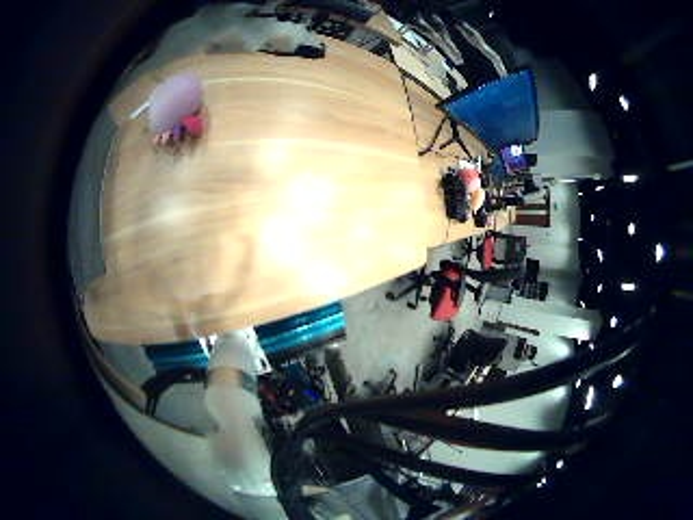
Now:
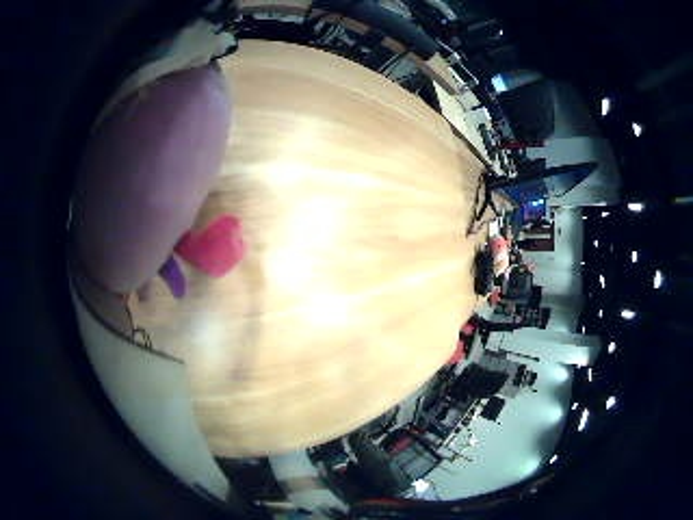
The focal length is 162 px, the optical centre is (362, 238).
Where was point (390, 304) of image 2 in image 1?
[327, 157]
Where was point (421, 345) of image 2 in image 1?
[371, 219]
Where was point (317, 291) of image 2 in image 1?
[266, 130]
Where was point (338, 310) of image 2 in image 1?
[280, 146]
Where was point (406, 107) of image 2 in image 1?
[347, 50]
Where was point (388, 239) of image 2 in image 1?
[324, 113]
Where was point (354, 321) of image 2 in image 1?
[292, 158]
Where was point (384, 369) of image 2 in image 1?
[326, 224]
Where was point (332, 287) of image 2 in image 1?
[277, 130]
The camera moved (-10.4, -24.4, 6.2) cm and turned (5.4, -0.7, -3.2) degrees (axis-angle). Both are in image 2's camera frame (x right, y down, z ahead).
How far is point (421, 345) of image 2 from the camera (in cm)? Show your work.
In image 1: (371, 219)
Lens distortion: too large to triangulate
Depth ≈ 30.7 cm
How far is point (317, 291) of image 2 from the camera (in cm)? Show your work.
In image 1: (266, 130)
Lens distortion: too large to triangulate
Depth ≈ 18.8 cm
